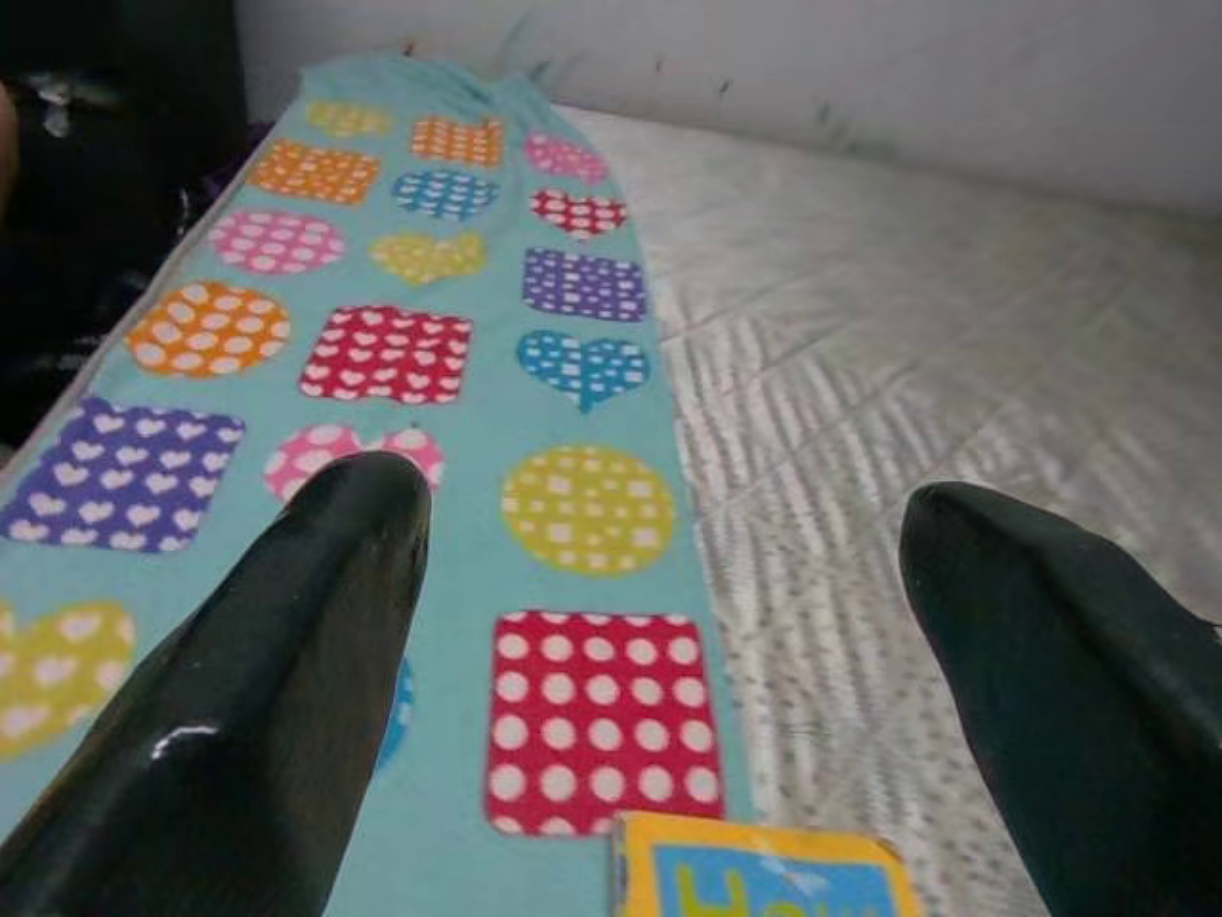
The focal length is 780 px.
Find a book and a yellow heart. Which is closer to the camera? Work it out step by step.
Book: pixel (680, 868), depth ≈ 38.3 cm
Yellow heart: pixel (422, 258), depth ≈ 78.5 cm
Depths: 38.3 < 78.5
Closer: book
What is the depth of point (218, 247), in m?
0.724
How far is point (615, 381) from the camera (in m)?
0.696
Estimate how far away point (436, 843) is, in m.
0.380
